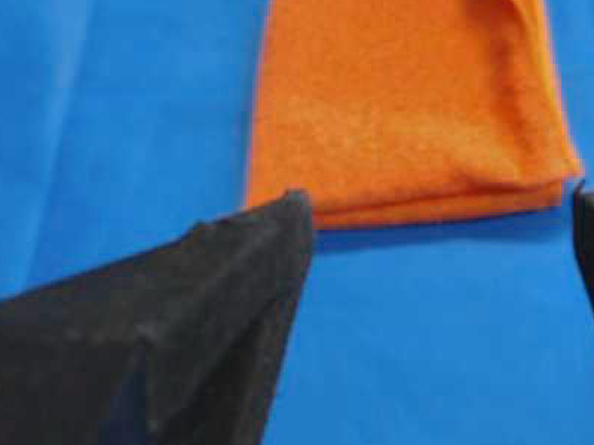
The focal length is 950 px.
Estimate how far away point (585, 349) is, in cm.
36.3
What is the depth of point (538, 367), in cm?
36.0
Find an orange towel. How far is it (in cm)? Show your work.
Position in the image: (407, 104)
Edge pixels: (254, 109), (555, 79)
Size in the image = √((555 − 254)² + (109 − 79)²) = 302 px
Physical size ≈ 14.3 cm
Distance = focal length × physical size ÷ size in the image = 950 × 14.3 ÷ 302 = 45.0 cm
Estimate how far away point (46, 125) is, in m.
0.47
